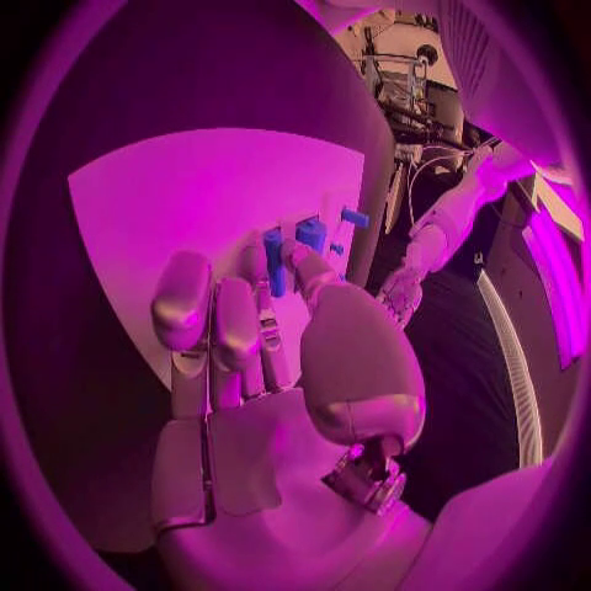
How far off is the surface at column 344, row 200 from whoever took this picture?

About 0.247 m from the camera.

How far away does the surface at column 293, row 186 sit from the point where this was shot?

It's roughly 0.151 m from the lens.

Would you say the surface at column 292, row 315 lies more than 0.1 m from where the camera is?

yes

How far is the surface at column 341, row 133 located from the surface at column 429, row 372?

I'd say 1.254 m.

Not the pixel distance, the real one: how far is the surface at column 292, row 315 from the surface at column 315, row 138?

My estimate is 0.185 m.

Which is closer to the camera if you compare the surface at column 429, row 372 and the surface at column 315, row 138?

The surface at column 315, row 138, by the look of it.

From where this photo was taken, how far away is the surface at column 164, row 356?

Roughly 0.099 m.

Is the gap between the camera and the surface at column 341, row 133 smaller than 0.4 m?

yes

